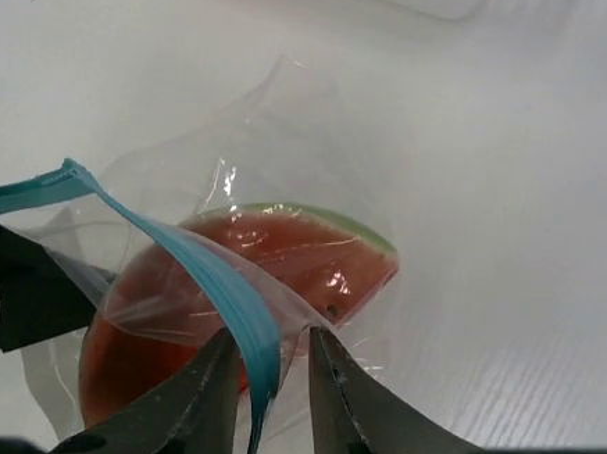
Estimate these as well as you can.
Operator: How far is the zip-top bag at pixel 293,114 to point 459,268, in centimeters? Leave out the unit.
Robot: 13.2
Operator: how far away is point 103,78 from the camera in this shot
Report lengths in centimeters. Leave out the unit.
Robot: 35.7
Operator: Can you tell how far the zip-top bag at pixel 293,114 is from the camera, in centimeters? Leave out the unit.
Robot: 33.2
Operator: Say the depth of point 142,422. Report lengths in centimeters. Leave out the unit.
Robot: 8.0
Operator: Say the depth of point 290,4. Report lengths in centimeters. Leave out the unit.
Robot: 34.6
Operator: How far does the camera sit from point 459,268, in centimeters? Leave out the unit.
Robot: 30.0
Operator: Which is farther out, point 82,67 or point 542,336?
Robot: point 82,67
